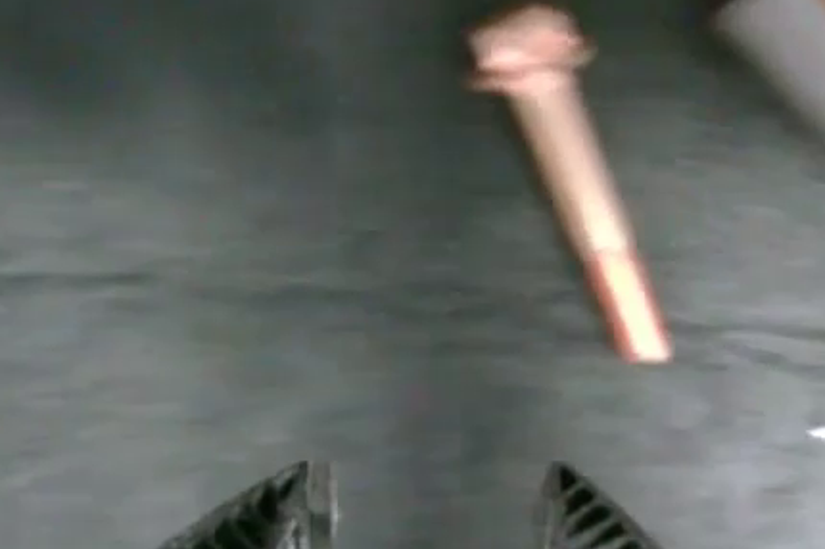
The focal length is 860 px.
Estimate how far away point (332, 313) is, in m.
0.187
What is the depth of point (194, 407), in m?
0.195
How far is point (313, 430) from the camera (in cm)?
19.7
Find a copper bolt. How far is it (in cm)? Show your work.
Pixel: (572, 192)
Edge pixels: (504, 16), (655, 298)
Size in pixels = √((655 − 504)² + (298 − 16)²) = 320 px
Physical size ≈ 6.6 cm
Distance = focal length × physical size / size in pixels = 860 × 6.6 / 320 = 17.7 cm
